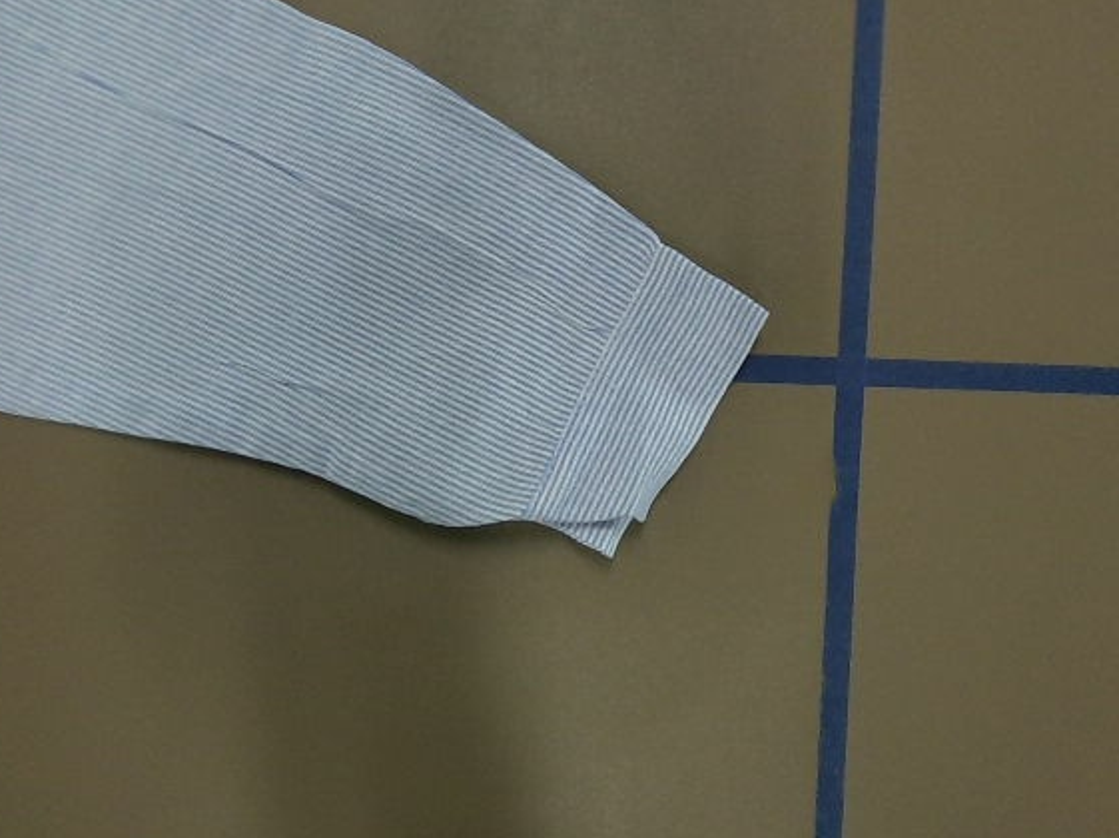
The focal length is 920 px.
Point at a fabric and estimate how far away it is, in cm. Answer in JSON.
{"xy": [228, 230], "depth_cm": 31.8}
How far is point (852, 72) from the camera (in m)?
0.319
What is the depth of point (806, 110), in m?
0.320
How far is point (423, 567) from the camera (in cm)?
32.6
